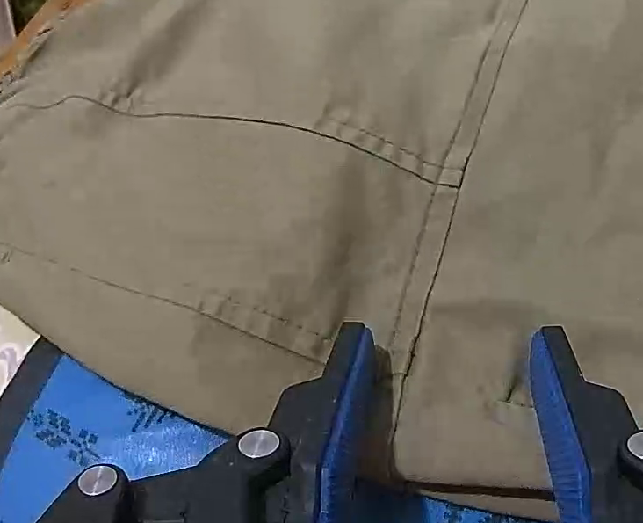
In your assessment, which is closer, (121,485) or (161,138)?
(121,485)

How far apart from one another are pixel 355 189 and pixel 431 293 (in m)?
0.037

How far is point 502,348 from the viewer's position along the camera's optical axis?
12.4 centimetres

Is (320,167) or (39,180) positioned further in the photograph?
(39,180)

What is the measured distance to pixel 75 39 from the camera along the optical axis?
0.796 ft

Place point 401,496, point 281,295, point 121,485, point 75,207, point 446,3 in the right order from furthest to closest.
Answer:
point 446,3 > point 75,207 > point 281,295 > point 401,496 > point 121,485

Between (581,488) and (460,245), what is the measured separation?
0.278ft

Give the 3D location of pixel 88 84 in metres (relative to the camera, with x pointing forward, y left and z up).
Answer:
(0.205, 0.101, 0.069)

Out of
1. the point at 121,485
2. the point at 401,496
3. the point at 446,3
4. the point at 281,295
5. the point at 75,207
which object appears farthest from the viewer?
the point at 446,3

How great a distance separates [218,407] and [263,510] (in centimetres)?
5.3

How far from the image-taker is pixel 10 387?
140mm

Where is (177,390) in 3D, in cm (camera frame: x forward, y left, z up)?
(12.8, 3.6, -3.1)

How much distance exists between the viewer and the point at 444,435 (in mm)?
115

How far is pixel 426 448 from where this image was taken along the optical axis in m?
0.114

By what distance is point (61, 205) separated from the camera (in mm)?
174

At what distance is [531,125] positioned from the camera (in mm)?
163

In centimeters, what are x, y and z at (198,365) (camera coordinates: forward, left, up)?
(13.1, 3.1, -2.5)

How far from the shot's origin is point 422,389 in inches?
4.83

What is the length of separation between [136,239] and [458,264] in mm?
94

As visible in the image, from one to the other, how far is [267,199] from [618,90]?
0.128 m

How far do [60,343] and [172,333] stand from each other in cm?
3.9

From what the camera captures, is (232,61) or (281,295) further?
(232,61)

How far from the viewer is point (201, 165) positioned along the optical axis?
0.548 ft
